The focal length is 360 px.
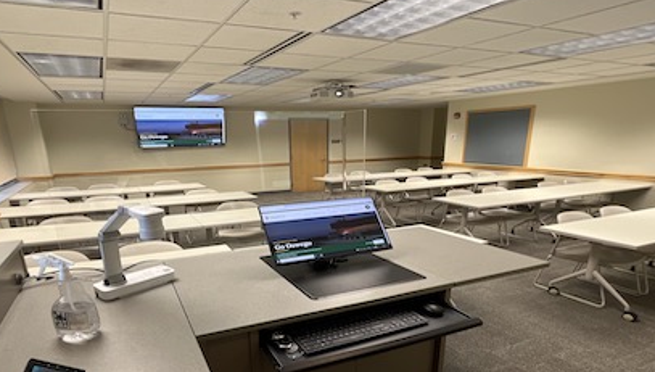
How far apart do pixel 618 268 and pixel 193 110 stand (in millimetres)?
7387

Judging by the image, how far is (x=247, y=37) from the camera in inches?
109

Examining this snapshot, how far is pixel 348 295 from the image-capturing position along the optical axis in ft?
4.51

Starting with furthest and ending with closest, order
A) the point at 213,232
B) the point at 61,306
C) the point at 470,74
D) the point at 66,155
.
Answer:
the point at 66,155 → the point at 470,74 → the point at 213,232 → the point at 61,306

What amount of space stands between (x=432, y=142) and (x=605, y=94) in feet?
16.9

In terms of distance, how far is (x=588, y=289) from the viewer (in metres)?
3.70

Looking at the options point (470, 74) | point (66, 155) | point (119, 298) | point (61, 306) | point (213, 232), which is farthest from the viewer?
point (66, 155)

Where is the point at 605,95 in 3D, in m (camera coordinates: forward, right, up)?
(6.37, 4.37, 1.40)

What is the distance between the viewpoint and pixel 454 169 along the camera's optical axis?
8.59 metres

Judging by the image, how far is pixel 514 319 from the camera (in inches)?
121

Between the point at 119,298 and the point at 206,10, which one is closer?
the point at 119,298

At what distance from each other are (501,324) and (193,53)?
11.3 ft

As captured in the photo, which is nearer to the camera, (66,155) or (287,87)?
(287,87)

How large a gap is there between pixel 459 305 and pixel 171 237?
2.99 m

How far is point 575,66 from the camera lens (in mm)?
4736

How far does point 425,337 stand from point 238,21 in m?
2.16

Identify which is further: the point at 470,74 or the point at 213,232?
the point at 470,74

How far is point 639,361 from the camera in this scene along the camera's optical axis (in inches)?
100

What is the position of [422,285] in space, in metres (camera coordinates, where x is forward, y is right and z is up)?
(1.47, 0.37, -0.41)

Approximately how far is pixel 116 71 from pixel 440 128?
30.9ft

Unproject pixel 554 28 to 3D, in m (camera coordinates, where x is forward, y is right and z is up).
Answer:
(2.95, 1.65, 1.15)

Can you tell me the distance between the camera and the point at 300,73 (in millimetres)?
4368

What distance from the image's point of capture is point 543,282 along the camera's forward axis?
382cm
